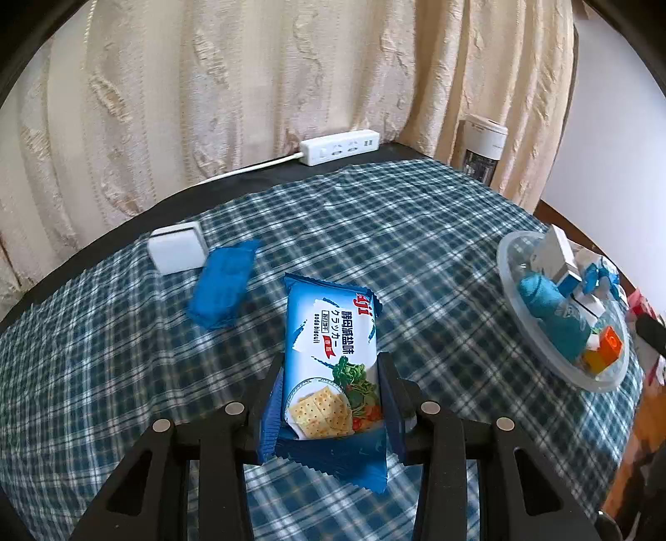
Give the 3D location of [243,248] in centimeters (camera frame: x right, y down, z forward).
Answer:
(-9.1, -4.3, 24.1)

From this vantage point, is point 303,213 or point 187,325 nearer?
point 187,325

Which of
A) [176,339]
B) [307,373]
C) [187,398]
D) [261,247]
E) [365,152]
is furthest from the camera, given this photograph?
[365,152]

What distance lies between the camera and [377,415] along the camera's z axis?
10.0 cm

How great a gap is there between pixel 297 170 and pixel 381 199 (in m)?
0.167

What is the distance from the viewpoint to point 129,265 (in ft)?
0.827

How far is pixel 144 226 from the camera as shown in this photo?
30.9 centimetres

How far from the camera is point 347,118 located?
43.2 cm

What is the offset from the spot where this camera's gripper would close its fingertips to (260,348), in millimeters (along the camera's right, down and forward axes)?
(-58, 10, 63)

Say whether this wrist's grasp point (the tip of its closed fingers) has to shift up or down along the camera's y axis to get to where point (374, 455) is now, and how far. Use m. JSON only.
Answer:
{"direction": "down", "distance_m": 0.036}

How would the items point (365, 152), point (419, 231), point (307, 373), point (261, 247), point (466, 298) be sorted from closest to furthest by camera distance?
1. point (307, 373)
2. point (466, 298)
3. point (261, 247)
4. point (419, 231)
5. point (365, 152)

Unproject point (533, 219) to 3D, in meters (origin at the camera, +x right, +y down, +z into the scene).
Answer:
(0.360, -0.132, 0.348)

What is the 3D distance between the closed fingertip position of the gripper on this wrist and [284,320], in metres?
0.093

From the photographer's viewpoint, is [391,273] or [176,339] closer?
[176,339]

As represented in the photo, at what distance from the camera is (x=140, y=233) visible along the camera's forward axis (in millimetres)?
298

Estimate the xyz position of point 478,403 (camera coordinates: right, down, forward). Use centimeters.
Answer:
(11.1, 8.5, 16.2)

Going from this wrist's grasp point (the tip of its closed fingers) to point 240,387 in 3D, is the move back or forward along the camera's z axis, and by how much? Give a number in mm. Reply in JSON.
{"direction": "forward", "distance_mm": 41}

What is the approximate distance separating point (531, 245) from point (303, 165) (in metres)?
0.398

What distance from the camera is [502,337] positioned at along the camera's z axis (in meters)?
0.199

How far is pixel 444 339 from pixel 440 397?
5.2 centimetres

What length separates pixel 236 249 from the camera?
24.0 centimetres

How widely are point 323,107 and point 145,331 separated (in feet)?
1.505

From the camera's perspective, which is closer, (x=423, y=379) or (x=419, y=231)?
(x=423, y=379)

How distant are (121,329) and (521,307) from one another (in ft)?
1.256

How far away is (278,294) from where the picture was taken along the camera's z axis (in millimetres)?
230

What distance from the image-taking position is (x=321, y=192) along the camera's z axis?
0.353m

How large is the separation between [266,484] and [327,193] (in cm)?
34.8
